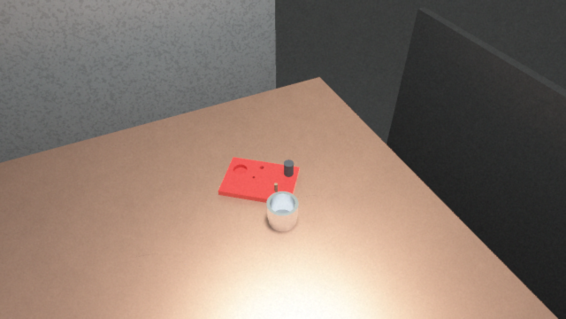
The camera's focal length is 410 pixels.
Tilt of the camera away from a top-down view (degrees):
46°
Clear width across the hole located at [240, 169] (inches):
1.0 inches
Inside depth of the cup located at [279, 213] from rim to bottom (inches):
1.4 inches
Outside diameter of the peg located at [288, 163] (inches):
0.7 inches
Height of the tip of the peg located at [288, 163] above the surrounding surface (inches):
1.0 inches
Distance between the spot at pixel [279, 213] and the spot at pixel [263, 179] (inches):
4.2 inches
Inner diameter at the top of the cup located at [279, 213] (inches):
1.5 inches
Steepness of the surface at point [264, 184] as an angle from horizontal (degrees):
0°
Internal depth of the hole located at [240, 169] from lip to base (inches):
0.3 inches
